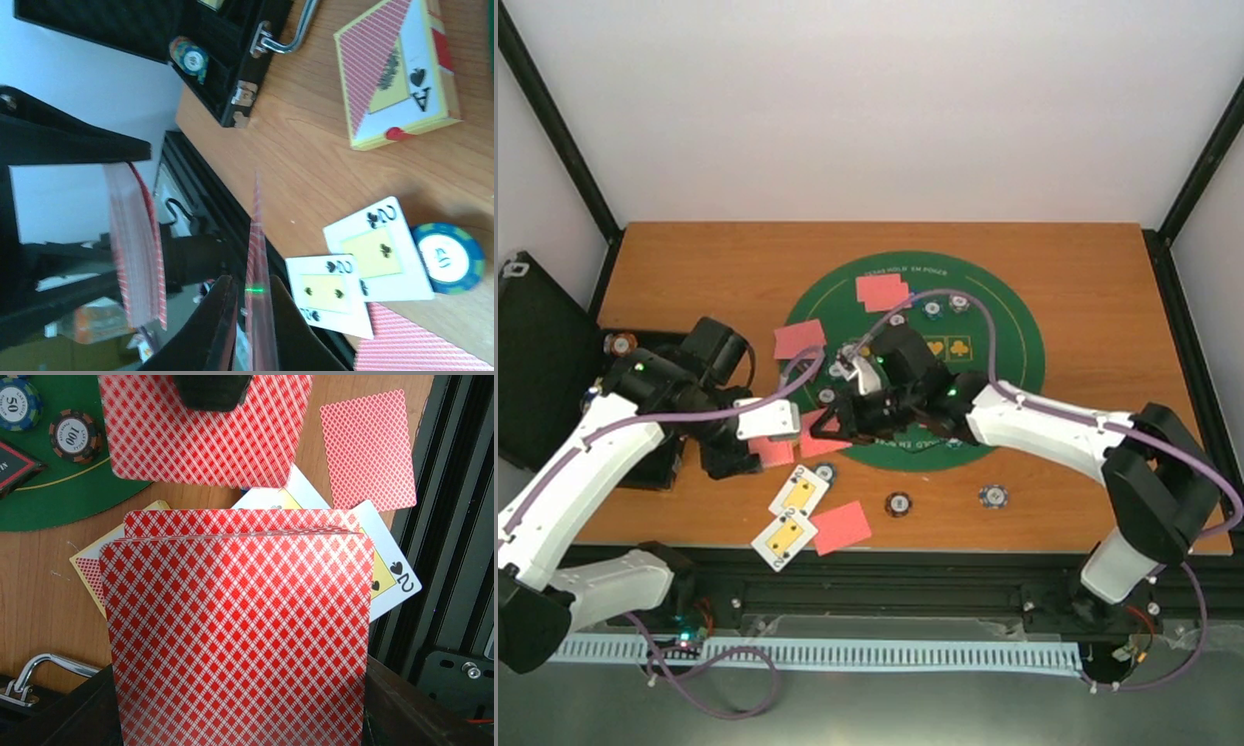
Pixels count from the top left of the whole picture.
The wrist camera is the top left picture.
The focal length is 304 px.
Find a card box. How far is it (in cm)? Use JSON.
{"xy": [398, 73], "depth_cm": 19.0}
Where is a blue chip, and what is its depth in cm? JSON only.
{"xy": [448, 259], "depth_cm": 16.6}
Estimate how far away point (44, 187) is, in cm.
56.0
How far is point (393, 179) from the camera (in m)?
0.214
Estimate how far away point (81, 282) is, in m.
0.149
